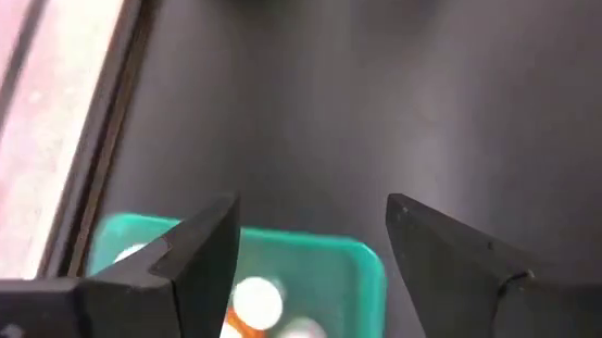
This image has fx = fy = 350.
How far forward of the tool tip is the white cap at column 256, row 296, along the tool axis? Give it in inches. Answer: 2.8 inches
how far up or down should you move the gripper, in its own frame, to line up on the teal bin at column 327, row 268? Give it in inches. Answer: down: 4.9 inches
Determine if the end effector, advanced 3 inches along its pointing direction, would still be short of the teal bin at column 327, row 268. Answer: yes
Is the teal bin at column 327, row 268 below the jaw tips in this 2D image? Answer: yes
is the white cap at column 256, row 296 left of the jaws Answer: yes
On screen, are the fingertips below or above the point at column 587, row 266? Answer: above
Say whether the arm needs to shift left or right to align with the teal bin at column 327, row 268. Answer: right
